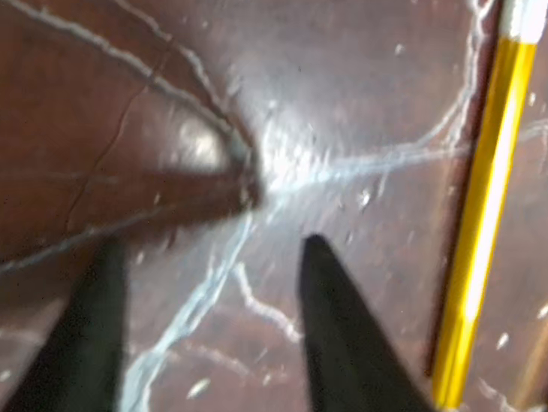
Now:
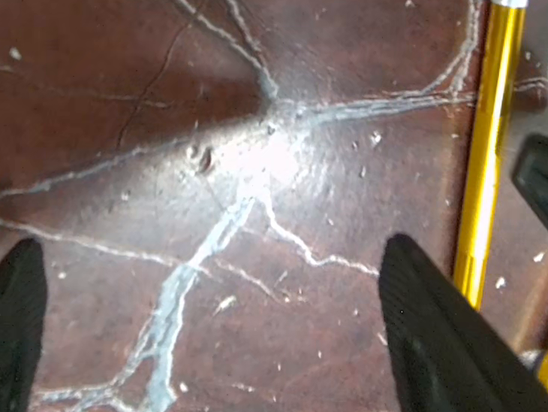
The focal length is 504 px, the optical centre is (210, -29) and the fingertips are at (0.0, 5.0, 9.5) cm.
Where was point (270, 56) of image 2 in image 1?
[241, 117]
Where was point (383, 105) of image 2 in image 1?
[372, 162]
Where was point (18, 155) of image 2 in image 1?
out of view
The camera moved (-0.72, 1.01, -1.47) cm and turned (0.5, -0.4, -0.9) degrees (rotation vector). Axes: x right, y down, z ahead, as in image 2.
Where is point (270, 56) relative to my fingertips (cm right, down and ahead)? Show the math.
In image 1: (241, 117)
Lens distortion: small
Corrected for the turn = (241, 117) rotated by (-0.5, 0.4, 0.9) degrees = (242, 122)
Shift in y = 122 - 56 = 66 px
Pixels from centre = 122 - (-29) = 151 px
Depth = (focal length × move down - pixels from centre × move ahead) / shift = (504 × 1.01 - 151 × (-1.47)) / 66 = (509.04 - (-221.97)) / 66 = 731.01 / 66 = 11.1 cm
Right of the camera ≈ 1.3 cm
Down from the camera ≈ 1.7 cm
From the fingertips = (right, down, depth) - fingertips = (1.3, 1.7, 11.1) - (0.0, 5.0, 9.5) = (1.3, -3.3, 1.6) cm
Between the fingers? no
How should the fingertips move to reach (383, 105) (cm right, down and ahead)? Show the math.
In image 1: (372, 162)
Lens distortion: small
Corrected for the turn = (372, 162) rotated by (-0.5, 0.4, 0.9) degrees = (373, 170)
Shift in y = 170 - 105 = 65 px
Pixels from centre = 170 - (-29) = 199 px
Depth = (focal length × move down - pixels from centre × move ahead) / shift = (504 × 1.01 - 199 × (-1.47)) / 65 = (509.04 - (-292.53)) / 65 = 801.57 / 65 = 12.3 cm
Right of the camera ≈ 4.2 cm
Down from the camera ≈ 3.1 cm
From the fingertips = (right, down, depth) - fingertips = (4.2, 3.1, 12.3) - (0.0, 5.0, 9.5) = (4.2, -1.9, 2.8) cm
Between the fingers? no
